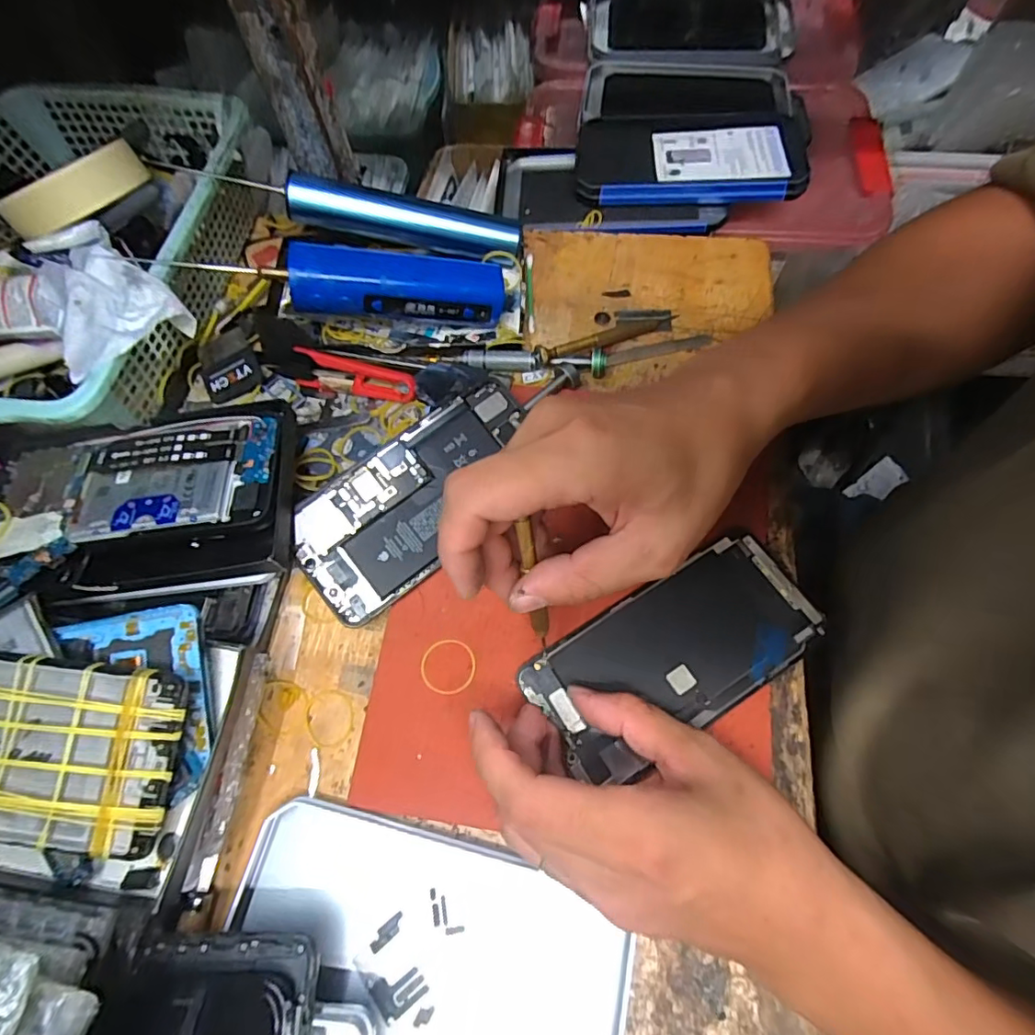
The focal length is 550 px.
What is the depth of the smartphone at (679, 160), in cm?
44.1
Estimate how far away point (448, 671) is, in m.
0.287
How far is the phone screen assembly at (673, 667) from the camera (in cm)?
28.6
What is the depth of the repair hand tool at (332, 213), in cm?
36.5
